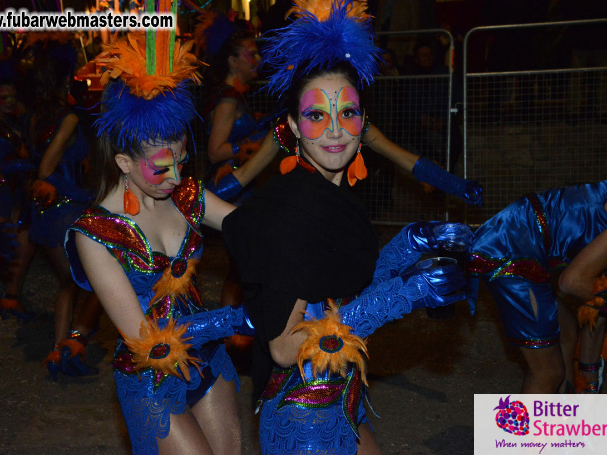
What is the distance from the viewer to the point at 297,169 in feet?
6.66

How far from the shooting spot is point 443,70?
764 cm

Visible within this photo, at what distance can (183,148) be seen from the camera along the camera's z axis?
2.44m

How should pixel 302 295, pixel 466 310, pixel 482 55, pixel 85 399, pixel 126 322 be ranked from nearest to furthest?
pixel 302 295 < pixel 126 322 < pixel 85 399 < pixel 466 310 < pixel 482 55

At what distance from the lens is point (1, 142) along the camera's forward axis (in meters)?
5.24

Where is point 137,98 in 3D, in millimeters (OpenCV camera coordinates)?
(-613, -476, 2315)

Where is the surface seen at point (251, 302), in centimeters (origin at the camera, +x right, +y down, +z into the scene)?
(-16, 23, 195)

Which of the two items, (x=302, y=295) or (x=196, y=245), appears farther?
(x=196, y=245)

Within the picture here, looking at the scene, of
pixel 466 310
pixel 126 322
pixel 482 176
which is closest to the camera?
pixel 126 322

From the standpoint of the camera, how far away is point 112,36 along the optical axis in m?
2.53

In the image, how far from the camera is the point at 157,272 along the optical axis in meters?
2.40

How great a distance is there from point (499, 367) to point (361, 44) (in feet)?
10.8

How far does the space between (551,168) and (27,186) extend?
549cm

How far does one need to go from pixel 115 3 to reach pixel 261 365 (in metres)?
10.2

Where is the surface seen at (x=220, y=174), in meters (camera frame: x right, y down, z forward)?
(-0.61, -0.38, 4.58)

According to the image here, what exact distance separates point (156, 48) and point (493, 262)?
6.15 feet

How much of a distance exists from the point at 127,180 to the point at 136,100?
32 centimetres

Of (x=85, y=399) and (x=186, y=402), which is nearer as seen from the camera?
(x=186, y=402)

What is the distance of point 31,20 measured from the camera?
187 inches

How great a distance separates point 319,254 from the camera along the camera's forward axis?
186 cm

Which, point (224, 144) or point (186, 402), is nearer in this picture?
point (186, 402)

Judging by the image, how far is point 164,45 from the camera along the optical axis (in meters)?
2.37

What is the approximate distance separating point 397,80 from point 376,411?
14.1 ft
